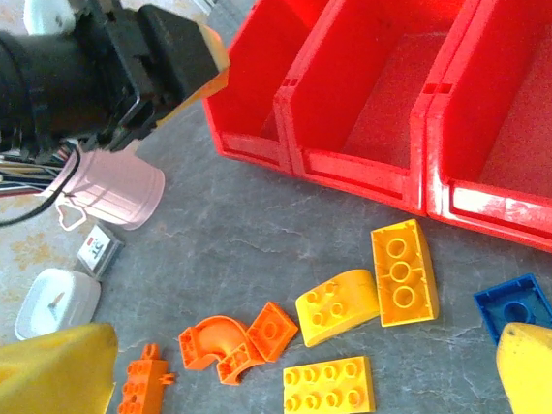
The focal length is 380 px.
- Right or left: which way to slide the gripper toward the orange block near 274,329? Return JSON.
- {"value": "left"}
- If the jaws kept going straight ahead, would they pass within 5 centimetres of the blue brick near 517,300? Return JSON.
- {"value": false}
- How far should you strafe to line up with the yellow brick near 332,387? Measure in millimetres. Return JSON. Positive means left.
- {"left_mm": -16}
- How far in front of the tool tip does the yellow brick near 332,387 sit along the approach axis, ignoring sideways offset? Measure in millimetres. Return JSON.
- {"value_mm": 97}
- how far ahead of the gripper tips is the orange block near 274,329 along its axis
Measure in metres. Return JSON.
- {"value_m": 0.15}
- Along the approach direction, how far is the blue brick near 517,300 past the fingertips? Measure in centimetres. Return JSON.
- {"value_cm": 9}
